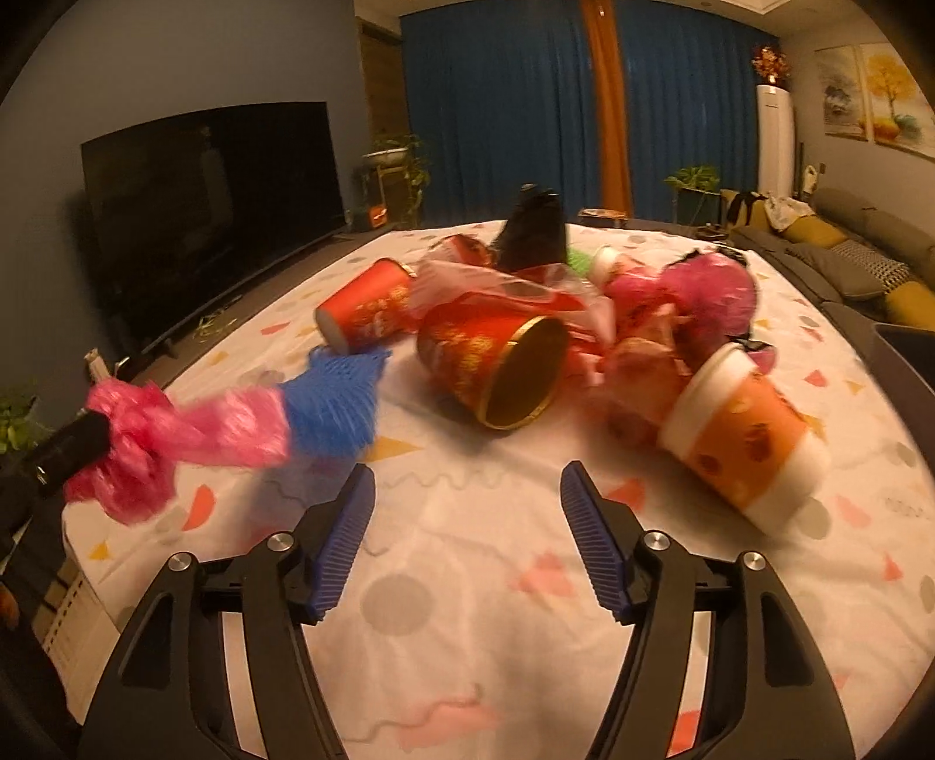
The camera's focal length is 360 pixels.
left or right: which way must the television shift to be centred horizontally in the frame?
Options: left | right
right
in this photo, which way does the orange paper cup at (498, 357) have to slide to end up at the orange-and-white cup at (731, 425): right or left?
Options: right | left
right
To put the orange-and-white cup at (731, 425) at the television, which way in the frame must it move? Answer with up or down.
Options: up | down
up
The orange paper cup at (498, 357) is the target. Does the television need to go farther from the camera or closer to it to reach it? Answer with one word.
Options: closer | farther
closer
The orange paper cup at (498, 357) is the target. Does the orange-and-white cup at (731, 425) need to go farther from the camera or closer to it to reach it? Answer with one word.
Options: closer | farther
farther
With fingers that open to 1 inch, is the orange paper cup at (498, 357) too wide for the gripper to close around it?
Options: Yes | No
Yes
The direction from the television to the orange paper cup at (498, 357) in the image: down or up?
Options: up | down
down
